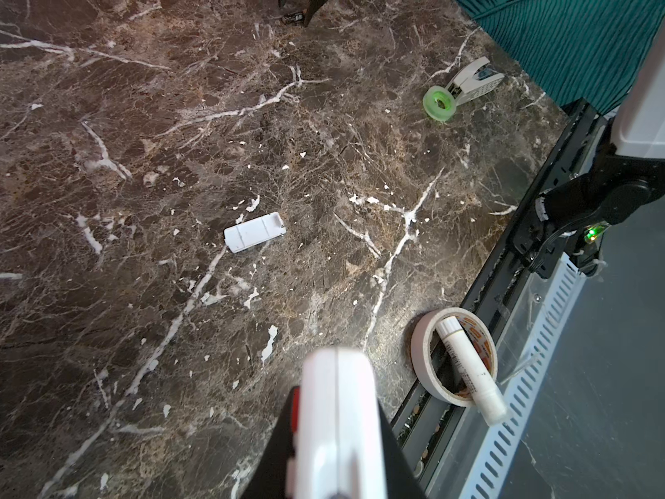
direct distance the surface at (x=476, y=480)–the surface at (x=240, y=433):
240 millimeters.
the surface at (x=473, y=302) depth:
355 millimeters.
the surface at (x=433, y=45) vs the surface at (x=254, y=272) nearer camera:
The surface at (x=254, y=272).
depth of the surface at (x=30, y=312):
225 millimeters.
